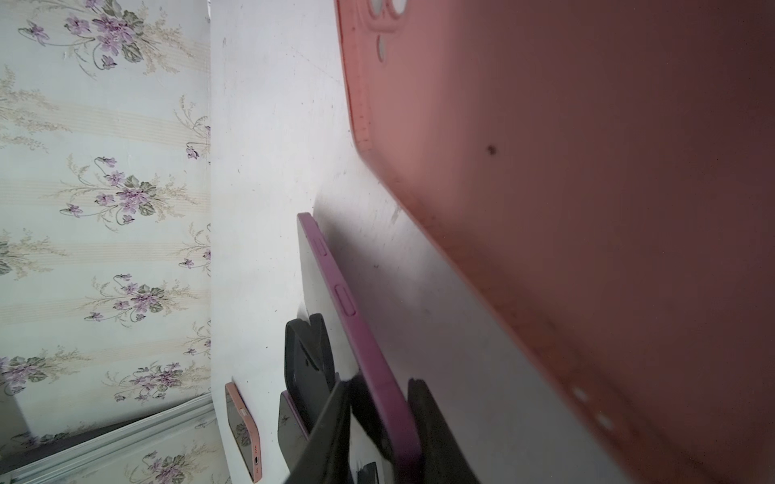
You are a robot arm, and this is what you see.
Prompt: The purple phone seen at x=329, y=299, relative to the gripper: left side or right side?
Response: Left.

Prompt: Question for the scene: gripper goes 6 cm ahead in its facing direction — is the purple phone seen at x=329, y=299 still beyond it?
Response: No.

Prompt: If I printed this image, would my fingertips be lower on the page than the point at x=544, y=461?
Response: No.

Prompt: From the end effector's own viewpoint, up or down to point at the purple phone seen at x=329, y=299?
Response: Up.

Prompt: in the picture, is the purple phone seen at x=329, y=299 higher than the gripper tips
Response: Yes.

